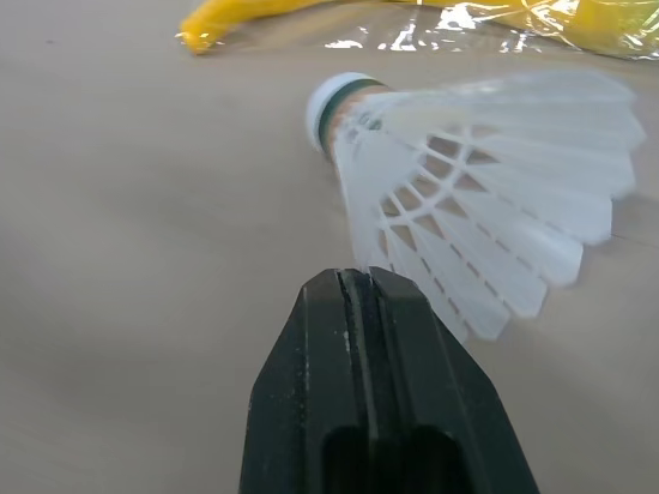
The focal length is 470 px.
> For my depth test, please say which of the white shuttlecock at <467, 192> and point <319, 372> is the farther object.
The white shuttlecock at <467, 192> is more distant.
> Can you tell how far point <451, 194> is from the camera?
13 cm from the camera.
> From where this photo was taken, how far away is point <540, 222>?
About 12 cm.
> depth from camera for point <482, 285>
About 11 cm from the camera.
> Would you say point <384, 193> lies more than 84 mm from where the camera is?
yes
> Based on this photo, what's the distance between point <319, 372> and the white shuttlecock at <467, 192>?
Approximately 8 cm.
